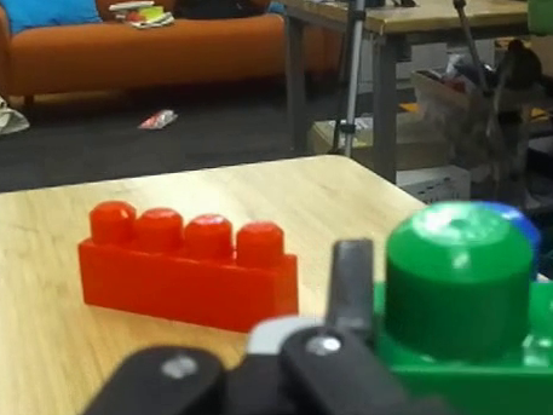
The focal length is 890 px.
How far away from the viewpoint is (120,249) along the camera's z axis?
1.740ft

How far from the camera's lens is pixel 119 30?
443.3cm

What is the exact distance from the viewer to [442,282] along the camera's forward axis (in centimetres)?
14.1

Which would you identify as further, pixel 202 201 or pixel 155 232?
pixel 202 201

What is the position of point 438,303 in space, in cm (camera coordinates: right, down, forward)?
(2.6, 1.6, 14.2)

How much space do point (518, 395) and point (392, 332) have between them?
2.4cm

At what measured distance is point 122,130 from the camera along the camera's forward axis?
14.896ft

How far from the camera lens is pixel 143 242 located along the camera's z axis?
0.524 meters

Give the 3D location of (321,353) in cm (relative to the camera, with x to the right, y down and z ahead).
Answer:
(0.6, 2.0, 12.0)

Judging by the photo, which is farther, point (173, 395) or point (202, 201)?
point (202, 201)

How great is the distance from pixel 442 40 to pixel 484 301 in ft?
8.030

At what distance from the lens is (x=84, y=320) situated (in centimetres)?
53.4

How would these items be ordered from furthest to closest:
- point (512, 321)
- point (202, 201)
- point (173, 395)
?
point (202, 201) → point (512, 321) → point (173, 395)

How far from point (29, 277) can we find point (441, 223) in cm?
48.2

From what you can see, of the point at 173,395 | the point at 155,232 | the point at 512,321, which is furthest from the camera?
the point at 155,232

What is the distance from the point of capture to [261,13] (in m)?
4.660

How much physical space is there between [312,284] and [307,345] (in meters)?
0.451

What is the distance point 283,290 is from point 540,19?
6.518 ft

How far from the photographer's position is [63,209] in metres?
0.728

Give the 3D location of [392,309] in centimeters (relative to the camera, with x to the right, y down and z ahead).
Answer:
(2.0, 1.7, 15.0)

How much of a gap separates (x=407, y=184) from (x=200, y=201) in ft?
7.256

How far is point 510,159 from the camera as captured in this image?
121.48 inches
